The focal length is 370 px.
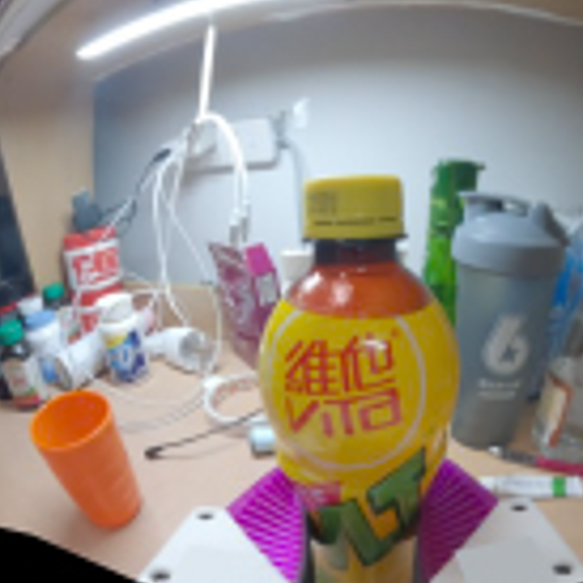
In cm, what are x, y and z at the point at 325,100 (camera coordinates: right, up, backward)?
(4.1, 29.8, -52.5)

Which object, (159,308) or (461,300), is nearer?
(461,300)

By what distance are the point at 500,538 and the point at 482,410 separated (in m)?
0.23

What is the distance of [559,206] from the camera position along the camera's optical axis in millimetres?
443

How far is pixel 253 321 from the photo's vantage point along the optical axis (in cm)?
43.2

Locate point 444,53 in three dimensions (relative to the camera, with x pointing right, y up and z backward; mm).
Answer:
(210, 366, -440)

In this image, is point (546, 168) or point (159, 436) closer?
point (159, 436)

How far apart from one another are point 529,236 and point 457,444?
0.661 feet

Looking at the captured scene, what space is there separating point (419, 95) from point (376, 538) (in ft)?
1.82

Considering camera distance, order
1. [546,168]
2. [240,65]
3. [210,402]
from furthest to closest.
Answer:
[240,65] → [546,168] → [210,402]

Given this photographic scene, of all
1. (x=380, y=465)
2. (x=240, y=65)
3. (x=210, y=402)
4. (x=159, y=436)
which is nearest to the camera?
(x=380, y=465)

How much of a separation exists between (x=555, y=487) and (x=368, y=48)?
611 mm

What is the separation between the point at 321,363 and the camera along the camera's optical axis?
0.259 feet

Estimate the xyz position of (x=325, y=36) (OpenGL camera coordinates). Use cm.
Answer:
(3.3, 41.0, -49.2)

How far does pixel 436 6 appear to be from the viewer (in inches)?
16.51

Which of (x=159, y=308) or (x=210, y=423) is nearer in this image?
(x=210, y=423)

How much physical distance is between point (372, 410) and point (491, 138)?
52.9 centimetres

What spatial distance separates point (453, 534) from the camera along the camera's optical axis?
0.241ft

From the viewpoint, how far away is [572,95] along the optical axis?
38.1cm

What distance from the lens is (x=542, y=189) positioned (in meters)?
0.45

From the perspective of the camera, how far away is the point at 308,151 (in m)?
0.56

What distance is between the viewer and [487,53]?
16.36 inches

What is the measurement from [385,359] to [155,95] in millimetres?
719
